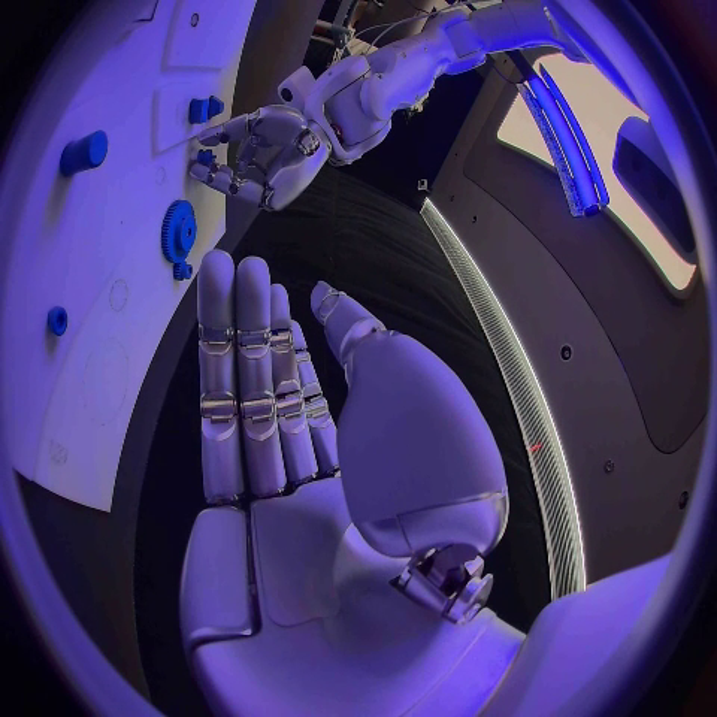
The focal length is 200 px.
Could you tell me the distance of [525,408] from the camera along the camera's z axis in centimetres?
76.6

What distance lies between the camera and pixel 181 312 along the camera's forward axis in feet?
0.726

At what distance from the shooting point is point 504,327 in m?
0.957

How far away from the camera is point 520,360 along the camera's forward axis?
2.753 ft

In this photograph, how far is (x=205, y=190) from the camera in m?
0.212
